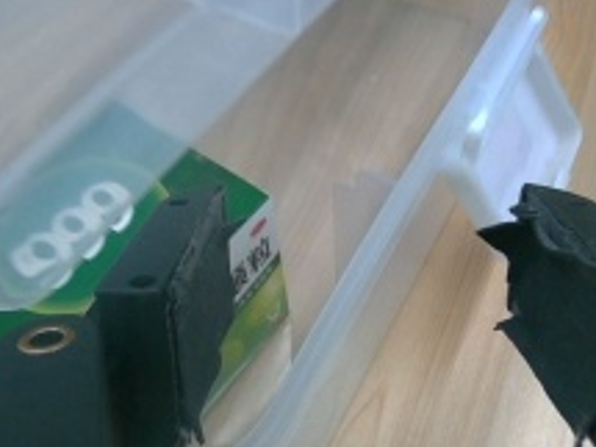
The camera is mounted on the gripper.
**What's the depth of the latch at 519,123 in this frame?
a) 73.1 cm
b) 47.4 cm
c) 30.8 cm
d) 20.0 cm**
d

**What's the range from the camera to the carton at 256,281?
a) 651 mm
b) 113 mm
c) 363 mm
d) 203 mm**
d

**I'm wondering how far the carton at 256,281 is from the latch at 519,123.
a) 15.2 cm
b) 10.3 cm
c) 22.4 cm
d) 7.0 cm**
b

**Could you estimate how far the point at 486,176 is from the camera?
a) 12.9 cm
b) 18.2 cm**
b

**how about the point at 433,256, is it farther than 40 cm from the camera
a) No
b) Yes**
a

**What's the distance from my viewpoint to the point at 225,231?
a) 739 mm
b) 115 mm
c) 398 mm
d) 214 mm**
b

